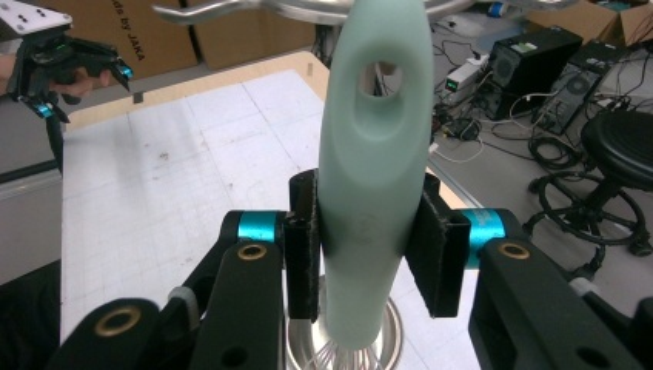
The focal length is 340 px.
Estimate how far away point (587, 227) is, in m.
1.13
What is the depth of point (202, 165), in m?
0.60
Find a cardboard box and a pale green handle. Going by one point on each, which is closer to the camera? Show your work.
Cardboard box: at (622, 28), depth ≈ 178.7 cm
Pale green handle: at (375, 127), depth ≈ 7.2 cm
Depths: 7.2 < 178.7
Closer to the camera: pale green handle
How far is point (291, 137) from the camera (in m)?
0.65
